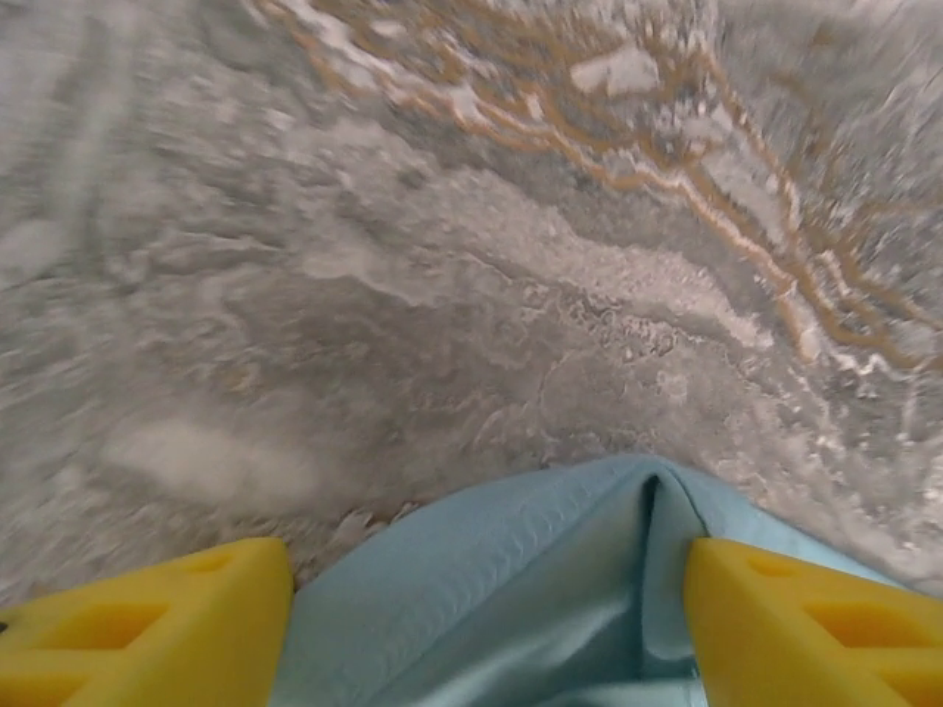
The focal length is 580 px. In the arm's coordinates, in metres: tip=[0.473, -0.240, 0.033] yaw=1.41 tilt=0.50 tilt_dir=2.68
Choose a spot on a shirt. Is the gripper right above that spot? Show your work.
Shirt: pixel (501, 588)
Spot straight below the gripper: (486, 571)
Gap right in the picture ≈ 0.001 m
Gap up in the picture ≈ 0.000 m
Picture right, in the arm's axes = (cos(yaw), sin(yaw)) = (cos(1.41), sin(1.41)) = (0.160, 0.987)
Picture up, in the arm's axes = (-sin(yaw), cos(yaw)) = (-0.987, 0.160)
Move = gap right × picture right + gap up × picture up = 0.001 × (0.160, 0.987) + 0.000 × (-0.987, 0.160) = (0.000, 0.001) m
Target = tip + move = (0.473, -0.240) + (0.000, 0.001) = (0.473, -0.239) m
Length of the move = √(0.000² + 0.001²) = 0.001 m
Lined up (within 0.02 m)? 0.001 < 0.02, so yes
